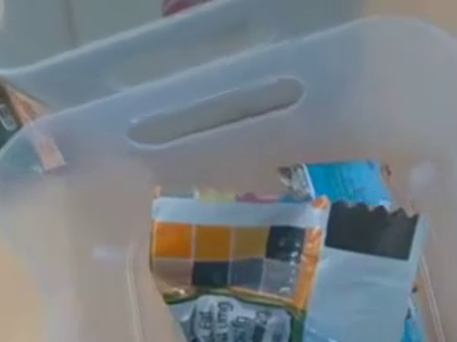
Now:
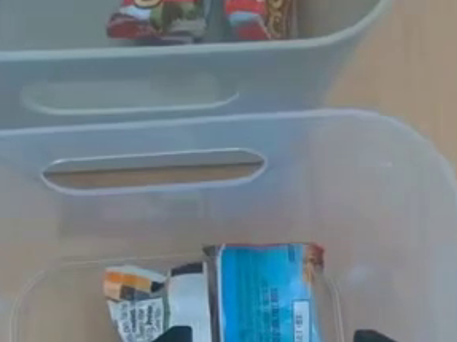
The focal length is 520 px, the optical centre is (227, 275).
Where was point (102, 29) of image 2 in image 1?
[158, 11]
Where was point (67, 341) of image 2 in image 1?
hidden
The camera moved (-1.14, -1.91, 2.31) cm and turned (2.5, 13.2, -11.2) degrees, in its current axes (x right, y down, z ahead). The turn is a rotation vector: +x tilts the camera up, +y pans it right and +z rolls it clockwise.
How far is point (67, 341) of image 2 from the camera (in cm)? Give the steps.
In image 1: hidden, so can't triangulate
Estimated depth ≈ 18.2 cm
